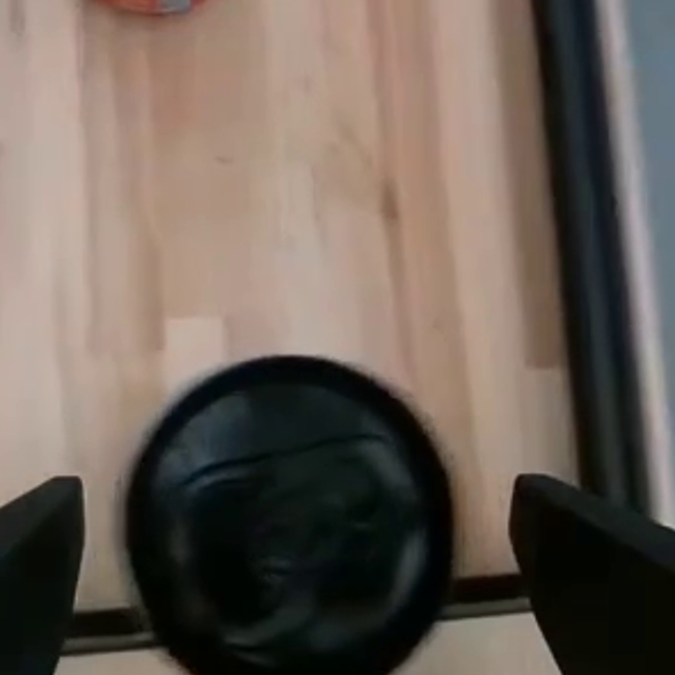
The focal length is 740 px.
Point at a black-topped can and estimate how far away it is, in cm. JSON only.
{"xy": [289, 529], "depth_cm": 24.7}
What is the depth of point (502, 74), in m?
0.297
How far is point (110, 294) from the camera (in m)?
0.271
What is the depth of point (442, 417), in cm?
28.2
